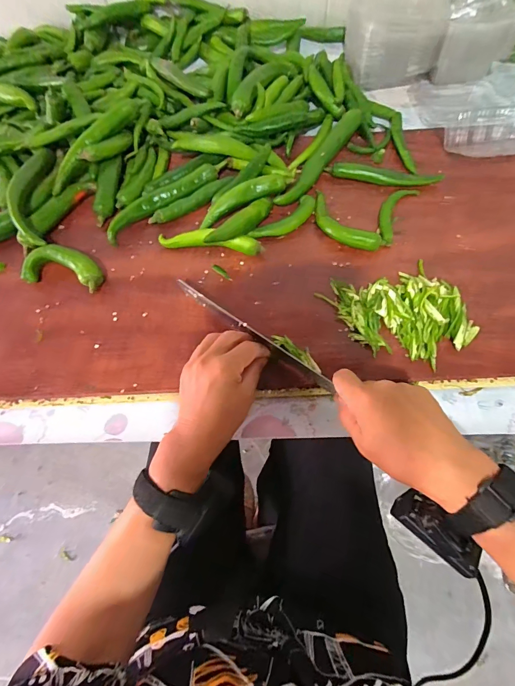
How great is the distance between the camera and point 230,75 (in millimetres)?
511

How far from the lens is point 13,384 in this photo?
383 mm

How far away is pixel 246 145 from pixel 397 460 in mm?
451

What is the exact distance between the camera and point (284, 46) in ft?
1.969

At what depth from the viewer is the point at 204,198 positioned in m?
0.467

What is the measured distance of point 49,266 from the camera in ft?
1.439

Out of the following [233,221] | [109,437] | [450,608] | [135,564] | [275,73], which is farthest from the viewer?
[450,608]

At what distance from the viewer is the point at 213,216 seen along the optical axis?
44.8cm

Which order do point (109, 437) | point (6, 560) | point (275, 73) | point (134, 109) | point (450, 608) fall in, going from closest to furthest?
point (109, 437) < point (134, 109) < point (275, 73) < point (450, 608) < point (6, 560)

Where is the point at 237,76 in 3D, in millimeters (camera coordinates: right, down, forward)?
(-30, -396, 515)

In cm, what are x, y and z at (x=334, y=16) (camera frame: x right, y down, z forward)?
(13.5, -57.2, 60.7)

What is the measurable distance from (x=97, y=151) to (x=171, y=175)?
97 mm

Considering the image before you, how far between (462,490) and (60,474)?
1080mm

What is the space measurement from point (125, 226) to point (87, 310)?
124 millimetres

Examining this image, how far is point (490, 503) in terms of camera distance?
0.243 metres

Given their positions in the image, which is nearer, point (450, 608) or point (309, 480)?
point (309, 480)

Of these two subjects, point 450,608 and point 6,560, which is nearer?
point 450,608

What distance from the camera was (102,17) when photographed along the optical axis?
22.32 inches

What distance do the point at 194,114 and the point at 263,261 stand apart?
0.263 meters

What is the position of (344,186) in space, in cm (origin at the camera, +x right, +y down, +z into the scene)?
(12.0, -21.7, 47.9)

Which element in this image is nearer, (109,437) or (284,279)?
(109,437)

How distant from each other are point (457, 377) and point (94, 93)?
25.76 inches

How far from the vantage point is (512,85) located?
534mm
